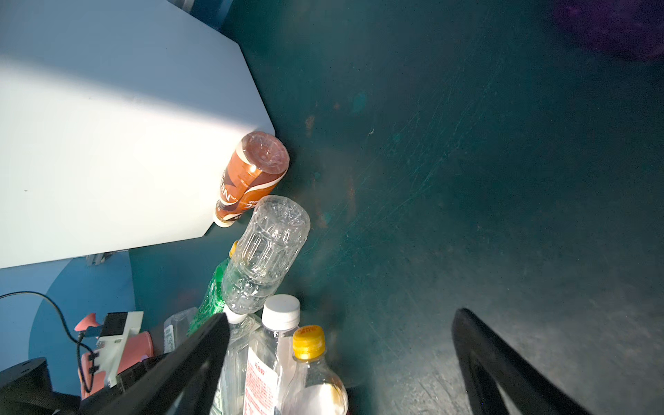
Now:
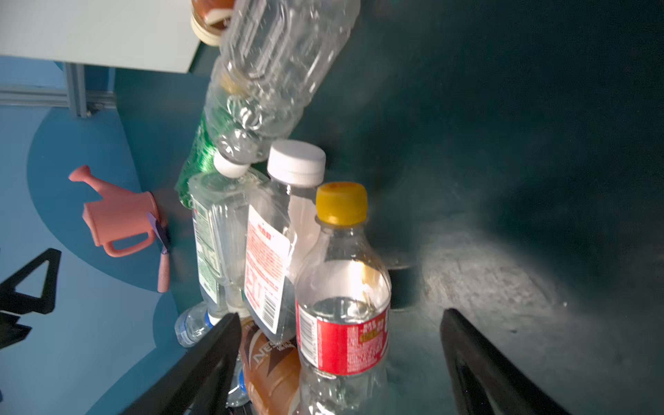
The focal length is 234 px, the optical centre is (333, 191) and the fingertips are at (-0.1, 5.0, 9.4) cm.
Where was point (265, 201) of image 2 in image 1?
[259, 343]
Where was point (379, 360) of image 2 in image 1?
out of view
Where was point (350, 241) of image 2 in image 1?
[320, 368]
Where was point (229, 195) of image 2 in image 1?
[234, 340]
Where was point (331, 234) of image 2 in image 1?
[305, 365]
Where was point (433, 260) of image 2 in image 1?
[371, 377]
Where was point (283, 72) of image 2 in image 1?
[271, 265]
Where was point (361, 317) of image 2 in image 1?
out of view
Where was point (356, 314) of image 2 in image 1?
out of view
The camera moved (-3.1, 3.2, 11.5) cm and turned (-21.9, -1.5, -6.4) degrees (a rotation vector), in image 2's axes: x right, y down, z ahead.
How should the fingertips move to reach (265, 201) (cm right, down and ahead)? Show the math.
In image 1: (259, 343)
Lens distortion: small, but non-square pixels can throw off triangulation
Depth ≈ 16.9 cm
Right of the camera = (x - centre x) × depth / focal length = (265 - 333) × 16.9 / 234 = -4.9 cm
Down from the camera = (y - centre y) × depth / focal length = (201 - 191) × 16.9 / 234 = 0.7 cm
From the fingertips = (right, down, depth) - fingertips = (-4.9, 0.7, 16.9) - (-0.1, 5.0, 9.4) = (-4.8, -4.3, 7.5) cm
Between the fingers? no
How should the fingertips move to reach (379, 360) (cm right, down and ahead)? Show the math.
In image 1: out of view, so can't triangulate
Depth ≈ 13.7 cm
Right of the camera ≈ 2.7 cm
Down from the camera ≈ 9.3 cm
From the fingertips = (right, down, depth) - fingertips = (2.7, 9.3, 13.7) - (-0.1, 5.0, 9.4) = (2.8, 4.3, 4.3) cm
Between the fingers? no
